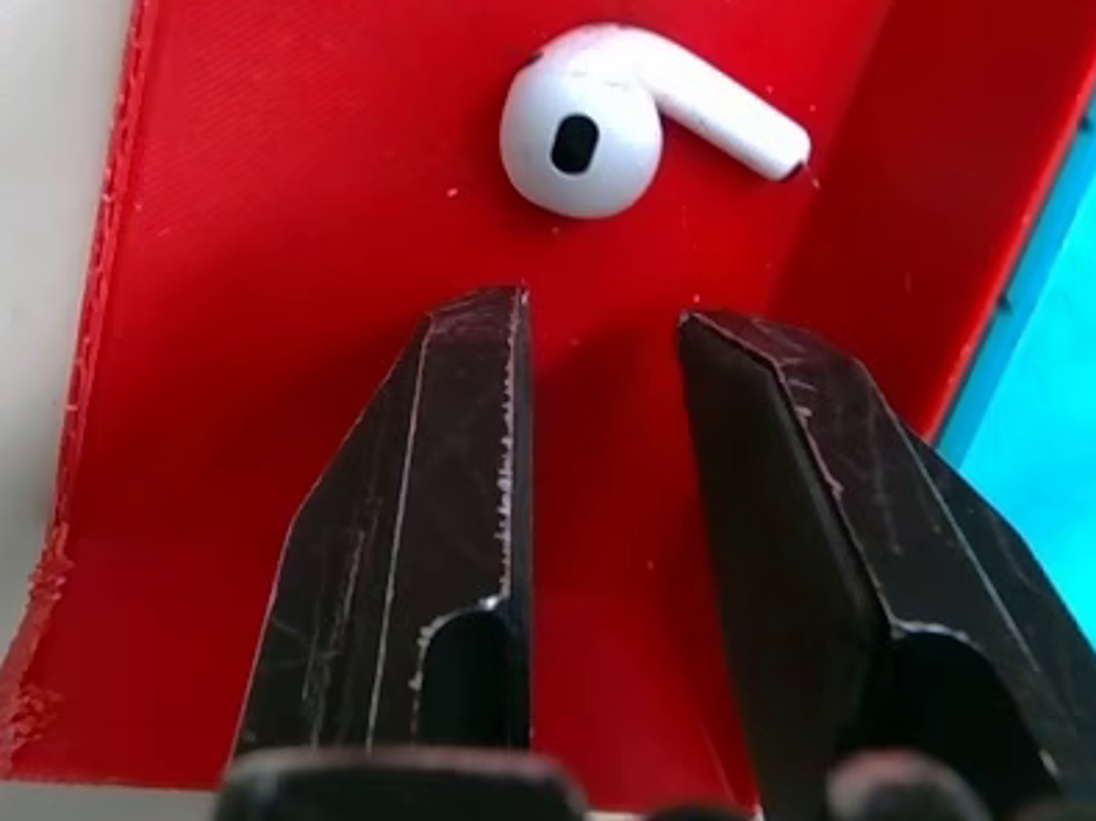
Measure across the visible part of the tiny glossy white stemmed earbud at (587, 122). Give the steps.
Physical size ≈ 2.3 cm
Opposite edges: (502, 141), (746, 89)
Apparent size = √((746 - 502)² + (141 - 89)²) = 249 px
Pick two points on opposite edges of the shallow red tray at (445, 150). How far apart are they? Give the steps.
Physical size ≈ 7.3 cm
Opposite edges: (126, 85), (1004, 264)
Apparent size = √((1004 - 126)² + (264 - 85)²) = 896 px
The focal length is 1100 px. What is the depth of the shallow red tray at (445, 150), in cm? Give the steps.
Distance from the camera = focal length × physical size / apparent size = 1100 × 7.3 / 896 = 9.0 cm
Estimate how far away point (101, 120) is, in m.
0.097
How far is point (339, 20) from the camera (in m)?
0.095
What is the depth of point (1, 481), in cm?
10.6
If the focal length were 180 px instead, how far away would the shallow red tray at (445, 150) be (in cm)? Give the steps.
Distance from the camera = focal length × physical size / apparent size = 180 × 7.3 / 896 = 1.5 cm
